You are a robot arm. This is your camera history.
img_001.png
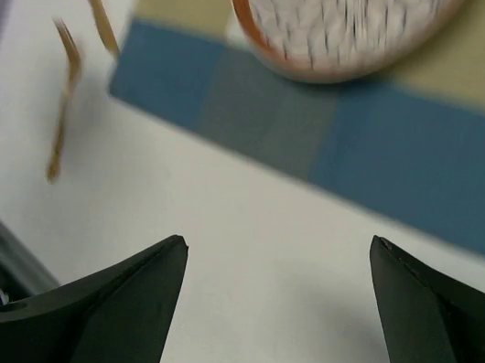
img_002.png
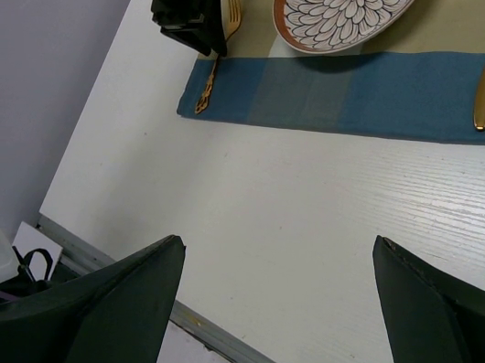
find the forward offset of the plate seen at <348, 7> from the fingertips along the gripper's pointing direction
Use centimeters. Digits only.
38.6
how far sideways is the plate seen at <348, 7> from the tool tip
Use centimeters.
right 7.2
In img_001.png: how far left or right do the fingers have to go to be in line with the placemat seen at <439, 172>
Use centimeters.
right 11.0
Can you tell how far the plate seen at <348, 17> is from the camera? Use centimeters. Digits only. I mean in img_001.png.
28.7
